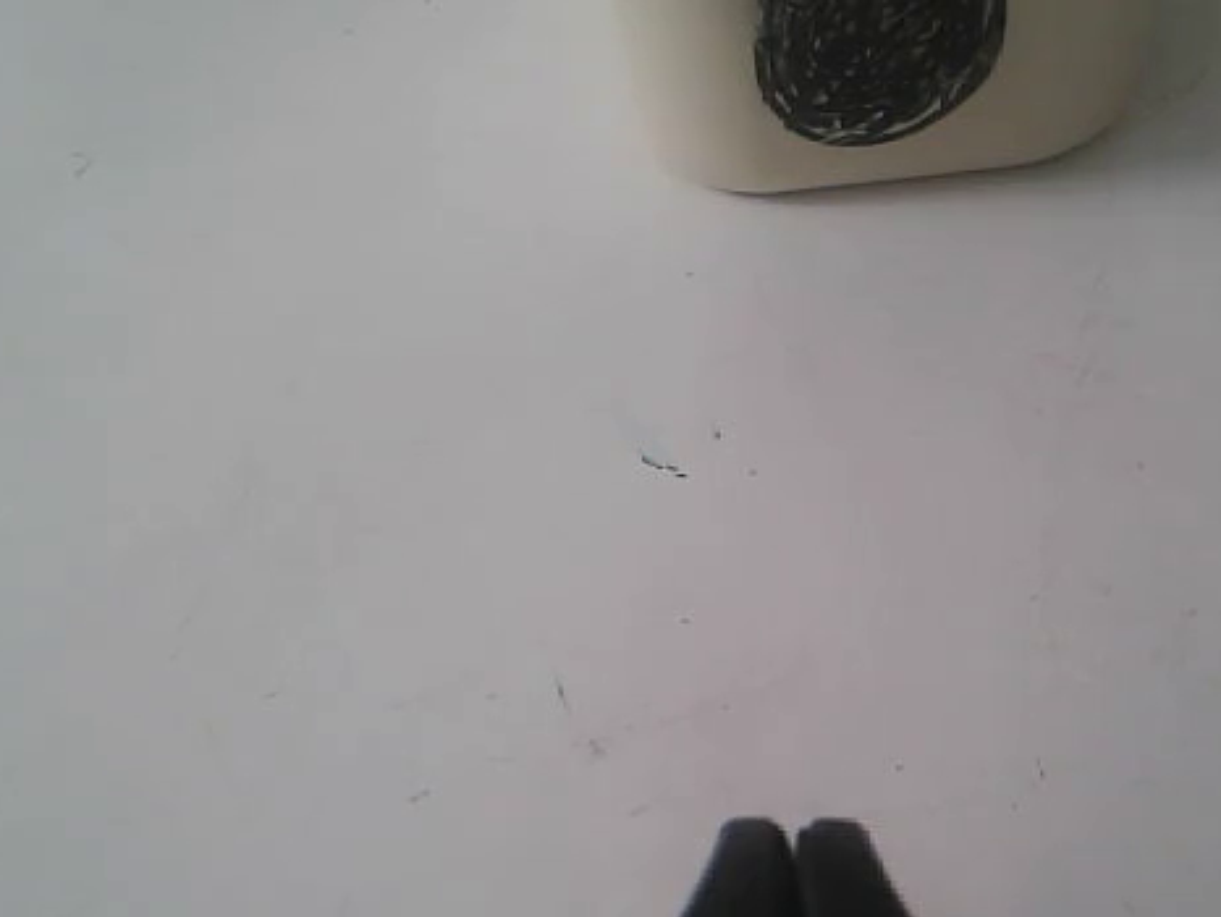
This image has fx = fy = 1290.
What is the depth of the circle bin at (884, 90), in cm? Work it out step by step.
Actual span ≈ 13.5 cm
Edges: (640, 95), (1127, 95)
Span in the image = 1127 - 640 = 487 px
Distance = focal length × actual span / span in the image = 1290 × 13.5 / 487 = 35.8 cm
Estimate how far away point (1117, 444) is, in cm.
29.9
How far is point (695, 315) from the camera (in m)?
0.339
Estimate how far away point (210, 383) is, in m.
0.335
